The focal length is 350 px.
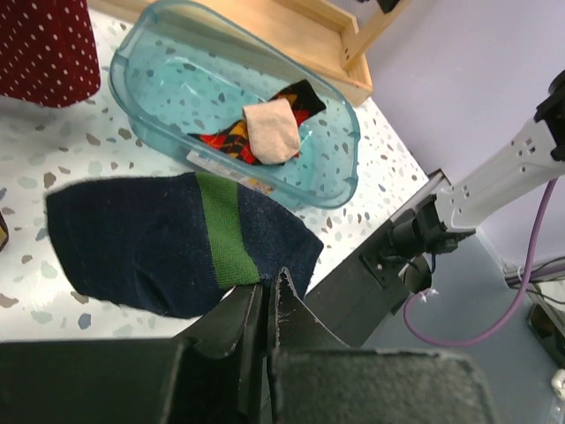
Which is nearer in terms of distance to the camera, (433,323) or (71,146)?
(71,146)

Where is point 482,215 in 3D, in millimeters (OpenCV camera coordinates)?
(263, 2, 462)

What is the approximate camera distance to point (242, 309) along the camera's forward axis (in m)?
0.093

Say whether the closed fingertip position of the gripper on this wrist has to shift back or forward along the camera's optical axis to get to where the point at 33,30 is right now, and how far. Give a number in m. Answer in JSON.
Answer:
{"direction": "forward", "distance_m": 0.160}

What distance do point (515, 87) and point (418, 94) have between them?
0.620ft

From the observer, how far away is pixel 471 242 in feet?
2.584

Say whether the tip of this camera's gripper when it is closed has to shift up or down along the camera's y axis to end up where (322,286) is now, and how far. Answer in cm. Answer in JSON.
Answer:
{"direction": "down", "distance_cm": 8.6}

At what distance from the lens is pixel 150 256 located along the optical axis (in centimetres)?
13.6

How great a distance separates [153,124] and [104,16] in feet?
0.859

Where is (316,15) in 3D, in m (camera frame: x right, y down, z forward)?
(0.065, -0.459, 0.786)

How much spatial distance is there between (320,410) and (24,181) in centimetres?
45.6

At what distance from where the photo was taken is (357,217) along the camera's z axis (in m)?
0.630

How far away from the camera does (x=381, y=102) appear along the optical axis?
2.765 ft

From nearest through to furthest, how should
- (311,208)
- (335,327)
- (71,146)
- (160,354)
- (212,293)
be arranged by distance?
1. (160,354)
2. (212,293)
3. (71,146)
4. (335,327)
5. (311,208)

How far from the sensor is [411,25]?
723 mm

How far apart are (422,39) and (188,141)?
589 mm

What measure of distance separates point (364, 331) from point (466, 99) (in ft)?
1.755

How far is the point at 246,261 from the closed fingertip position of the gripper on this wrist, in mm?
26

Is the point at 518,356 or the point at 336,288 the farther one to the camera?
the point at 518,356

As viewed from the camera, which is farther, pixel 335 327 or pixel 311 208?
pixel 311 208

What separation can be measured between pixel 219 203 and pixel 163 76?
476 mm

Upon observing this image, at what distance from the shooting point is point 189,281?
127 millimetres

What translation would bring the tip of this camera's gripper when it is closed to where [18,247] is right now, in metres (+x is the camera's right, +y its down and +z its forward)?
(-0.269, 0.009, 0.201)

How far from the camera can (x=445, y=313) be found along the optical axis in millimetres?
646

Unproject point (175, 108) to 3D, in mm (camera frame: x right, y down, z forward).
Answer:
(-170, -160, 514)

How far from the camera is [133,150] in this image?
1.492 feet

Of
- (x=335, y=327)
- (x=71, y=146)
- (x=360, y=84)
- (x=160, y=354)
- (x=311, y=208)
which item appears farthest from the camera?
(x=360, y=84)
